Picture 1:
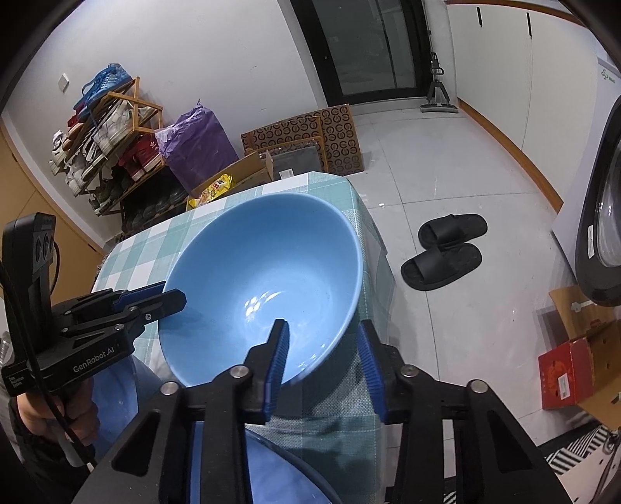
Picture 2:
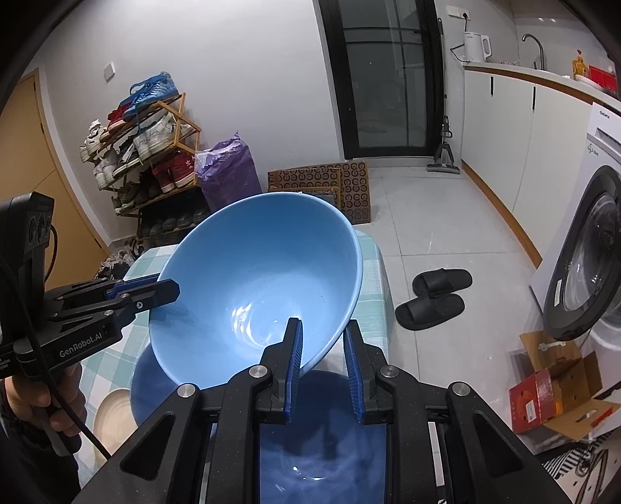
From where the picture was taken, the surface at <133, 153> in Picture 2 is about 74.7 cm away.
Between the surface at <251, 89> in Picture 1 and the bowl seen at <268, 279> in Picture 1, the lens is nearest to the bowl seen at <268, 279> in Picture 1.
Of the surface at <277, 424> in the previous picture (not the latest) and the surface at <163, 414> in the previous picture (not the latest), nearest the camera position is the surface at <163, 414> in the previous picture (not the latest).
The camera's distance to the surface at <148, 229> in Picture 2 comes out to 110.8 cm.
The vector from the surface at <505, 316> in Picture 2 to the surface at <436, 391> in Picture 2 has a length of 94.4 cm.
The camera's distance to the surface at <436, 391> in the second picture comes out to 7.1 cm.
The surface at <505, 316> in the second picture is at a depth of 71.6 cm.
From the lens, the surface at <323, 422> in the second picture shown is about 23.0 cm away.
